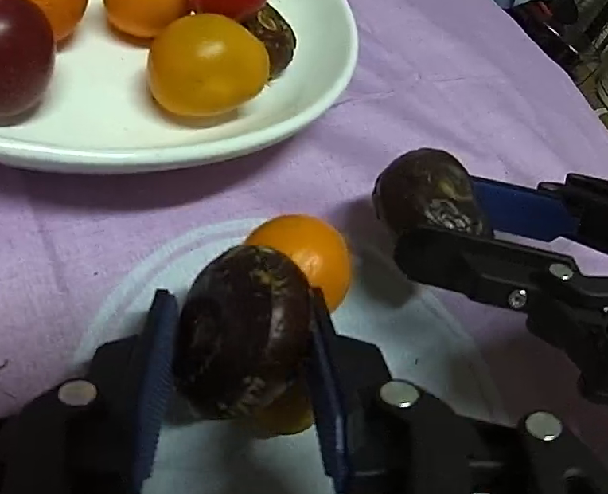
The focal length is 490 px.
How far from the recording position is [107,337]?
12.6 centimetres

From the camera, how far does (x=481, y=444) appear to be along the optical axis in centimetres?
7.7

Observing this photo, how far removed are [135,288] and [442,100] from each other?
0.715 ft

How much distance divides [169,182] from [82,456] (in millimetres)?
109

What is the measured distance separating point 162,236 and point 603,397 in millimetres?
133

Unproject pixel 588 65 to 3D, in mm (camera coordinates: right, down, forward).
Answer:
(827, -469, 1150)

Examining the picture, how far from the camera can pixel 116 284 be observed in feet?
0.440

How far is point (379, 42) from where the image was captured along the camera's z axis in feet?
0.930

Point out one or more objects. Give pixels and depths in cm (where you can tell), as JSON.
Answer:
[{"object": "dark brown wrinkled round fruit", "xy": [242, 335], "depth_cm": 10.3}, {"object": "yellowish fruit", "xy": [286, 417], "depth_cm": 12.2}, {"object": "orange round fruit", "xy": [308, 257]}]

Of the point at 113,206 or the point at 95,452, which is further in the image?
the point at 113,206

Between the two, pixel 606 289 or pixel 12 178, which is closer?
pixel 606 289

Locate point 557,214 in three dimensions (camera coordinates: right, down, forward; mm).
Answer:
(96, -9, 167)

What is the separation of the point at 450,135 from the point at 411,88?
1.46 inches

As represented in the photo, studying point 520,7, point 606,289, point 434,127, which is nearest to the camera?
point 606,289

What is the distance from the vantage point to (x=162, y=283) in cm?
14.2

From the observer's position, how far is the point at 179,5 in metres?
0.163

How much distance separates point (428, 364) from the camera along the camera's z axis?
0.176 metres

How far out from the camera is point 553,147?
320 mm
